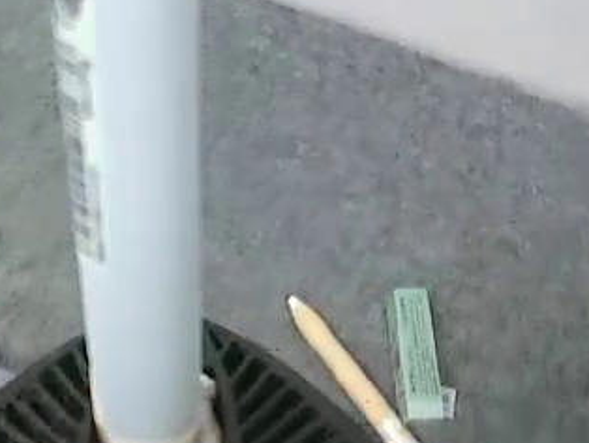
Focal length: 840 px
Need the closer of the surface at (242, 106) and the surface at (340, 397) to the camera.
The surface at (340, 397) is closest.
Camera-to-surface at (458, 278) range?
16.1 inches from the camera.
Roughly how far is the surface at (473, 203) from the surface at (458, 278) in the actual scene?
approx 1.7 inches
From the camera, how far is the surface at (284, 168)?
The depth is 16.6 inches.
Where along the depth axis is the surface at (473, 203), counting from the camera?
About 16.9 inches.
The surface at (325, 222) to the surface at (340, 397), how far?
approx 3.4 inches
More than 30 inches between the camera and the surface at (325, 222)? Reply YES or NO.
NO.
